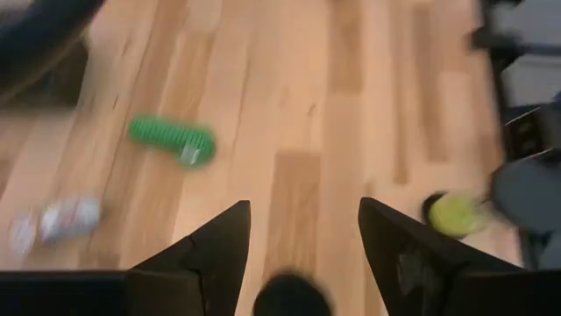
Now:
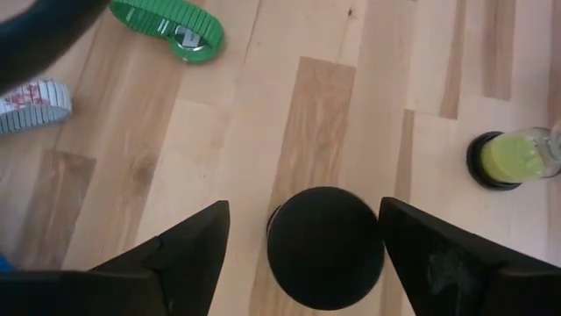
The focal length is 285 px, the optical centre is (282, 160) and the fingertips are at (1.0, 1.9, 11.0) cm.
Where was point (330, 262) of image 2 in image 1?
out of view
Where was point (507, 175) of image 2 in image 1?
[451, 230]
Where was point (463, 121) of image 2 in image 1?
[414, 185]
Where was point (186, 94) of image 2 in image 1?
[188, 192]
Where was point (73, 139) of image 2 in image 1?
[101, 240]
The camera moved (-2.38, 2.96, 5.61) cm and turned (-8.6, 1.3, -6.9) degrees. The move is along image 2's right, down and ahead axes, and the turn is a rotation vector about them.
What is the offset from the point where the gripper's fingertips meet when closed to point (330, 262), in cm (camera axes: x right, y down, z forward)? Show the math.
In image 1: out of view, so can't triangulate
Depth ≈ 10.6 cm
Right of the camera = (x - centre x) * depth / focal length = (330 - 282) * 10.6 / 285 = 1.8 cm
Down from the camera = (y - centre y) * depth / focal length = (262 - 160) * 10.6 / 285 = 3.8 cm
From the fingertips = (right, down, depth) - fingertips = (1.8, 3.8, 10.6) - (1.0, 1.9, 11.0) = (0.8, 1.9, -0.4) cm
If I closed now, would that point be between the fingertips? maybe
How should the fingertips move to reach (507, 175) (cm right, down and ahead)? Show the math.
In image 1: (451, 230)
Lens distortion: small
Corrected for the turn = (451, 230) rotated by (8.6, -1.3, 6.9) degrees = (431, 204)
Shift in x = 431 - 507 = -76 px
Pixels from centre = 431 - 282 = 149 px
Depth = (focal length * move right - pixels from centre * move ahead) / shift = (285 * (-2.38) - 149 * 5.61) / (-76) = (-678.3 - 835.89) / (-76) = -1514.19 / (-76) = 19.9 cm
Right of the camera ≈ 15.9 cm
Down from the camera ≈ 1.1 cm
From the fingertips = (right, down, depth) - fingertips = (15.9, 1.1, 19.9) - (1.0, 1.9, 11.0) = (14.9, -0.8, 8.9) cm
If I closed now, would that point be between the fingertips? no
